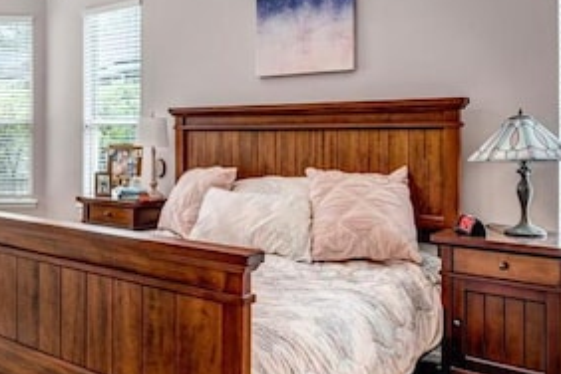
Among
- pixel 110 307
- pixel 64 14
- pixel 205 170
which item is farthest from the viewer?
pixel 64 14

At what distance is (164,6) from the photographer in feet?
16.0

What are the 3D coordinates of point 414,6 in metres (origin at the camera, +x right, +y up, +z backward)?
(0.75, 1.06, -3.89)

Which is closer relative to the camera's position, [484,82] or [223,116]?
[484,82]

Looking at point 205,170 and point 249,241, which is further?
point 205,170

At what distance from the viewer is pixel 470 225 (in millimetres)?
3394

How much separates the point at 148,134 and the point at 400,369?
112 inches

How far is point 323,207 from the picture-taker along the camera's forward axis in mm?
3541

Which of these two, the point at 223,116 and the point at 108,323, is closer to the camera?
the point at 108,323

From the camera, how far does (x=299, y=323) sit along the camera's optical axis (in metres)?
2.43

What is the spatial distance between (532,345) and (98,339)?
6.53 ft

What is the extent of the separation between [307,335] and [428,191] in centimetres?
162

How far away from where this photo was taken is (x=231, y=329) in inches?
77.6

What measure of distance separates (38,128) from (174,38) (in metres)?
1.81

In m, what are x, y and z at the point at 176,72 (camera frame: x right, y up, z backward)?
(-0.82, 0.89, -4.87)

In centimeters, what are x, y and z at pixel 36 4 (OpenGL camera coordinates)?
(-229, 172, -564)

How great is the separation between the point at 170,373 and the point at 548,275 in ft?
6.01

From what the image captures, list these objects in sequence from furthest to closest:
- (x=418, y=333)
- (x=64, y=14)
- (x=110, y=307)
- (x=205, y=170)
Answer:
1. (x=64, y=14)
2. (x=205, y=170)
3. (x=418, y=333)
4. (x=110, y=307)

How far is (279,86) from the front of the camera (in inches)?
173

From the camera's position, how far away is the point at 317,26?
165 inches

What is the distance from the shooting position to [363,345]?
2.67 m

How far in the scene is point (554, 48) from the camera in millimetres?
3541

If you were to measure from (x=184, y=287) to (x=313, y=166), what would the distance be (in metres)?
2.13
